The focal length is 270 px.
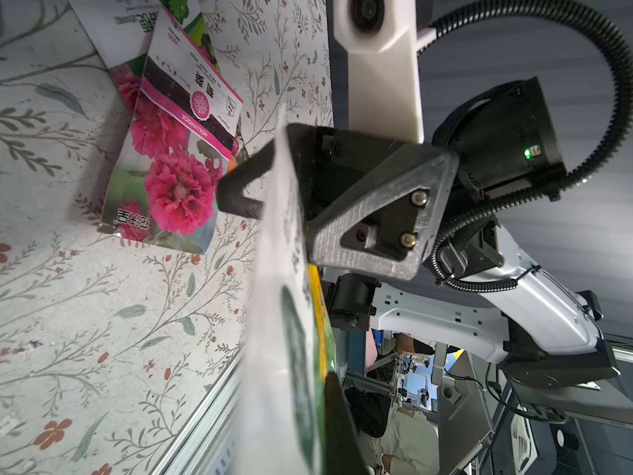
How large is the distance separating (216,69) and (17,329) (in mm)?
257

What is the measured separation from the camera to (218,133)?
0.28 m

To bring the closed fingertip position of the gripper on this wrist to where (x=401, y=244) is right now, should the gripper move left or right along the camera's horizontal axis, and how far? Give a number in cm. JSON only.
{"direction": "right", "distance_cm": 3.8}

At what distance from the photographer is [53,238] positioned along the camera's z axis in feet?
0.57

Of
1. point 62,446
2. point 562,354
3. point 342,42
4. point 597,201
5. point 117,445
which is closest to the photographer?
point 342,42

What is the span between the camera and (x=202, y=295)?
29.7cm

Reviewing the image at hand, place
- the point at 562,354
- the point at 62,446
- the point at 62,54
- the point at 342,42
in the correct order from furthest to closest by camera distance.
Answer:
1. the point at 562,354
2. the point at 62,446
3. the point at 62,54
4. the point at 342,42

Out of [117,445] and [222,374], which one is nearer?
[117,445]

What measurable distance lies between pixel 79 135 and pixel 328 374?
0.22 metres

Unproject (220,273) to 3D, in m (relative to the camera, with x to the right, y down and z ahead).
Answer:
(-0.115, 0.041, 0.320)

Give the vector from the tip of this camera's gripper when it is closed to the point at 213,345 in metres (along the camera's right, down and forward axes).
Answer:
(-0.125, 0.072, 0.227)

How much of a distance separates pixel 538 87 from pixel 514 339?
340 millimetres

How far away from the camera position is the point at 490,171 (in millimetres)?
179

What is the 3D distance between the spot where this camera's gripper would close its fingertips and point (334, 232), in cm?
5.4

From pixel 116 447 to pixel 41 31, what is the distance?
0.29 meters

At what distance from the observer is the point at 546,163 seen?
0.532ft

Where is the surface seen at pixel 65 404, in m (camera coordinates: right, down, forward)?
(-0.179, 0.111, 0.190)

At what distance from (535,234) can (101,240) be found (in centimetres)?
75.2

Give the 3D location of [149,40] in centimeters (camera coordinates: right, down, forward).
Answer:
(-13.2, -14.5, 21.0)

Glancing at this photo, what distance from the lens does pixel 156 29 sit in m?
0.21

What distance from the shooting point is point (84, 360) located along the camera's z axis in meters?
0.20

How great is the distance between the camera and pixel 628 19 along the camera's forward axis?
402mm

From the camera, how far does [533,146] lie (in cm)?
16.1

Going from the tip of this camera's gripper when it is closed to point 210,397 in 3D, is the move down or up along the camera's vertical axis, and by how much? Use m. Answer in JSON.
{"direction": "down", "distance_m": 0.134}

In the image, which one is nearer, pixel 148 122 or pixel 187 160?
pixel 148 122

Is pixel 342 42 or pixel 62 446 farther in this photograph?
pixel 62 446

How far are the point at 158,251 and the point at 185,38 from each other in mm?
178
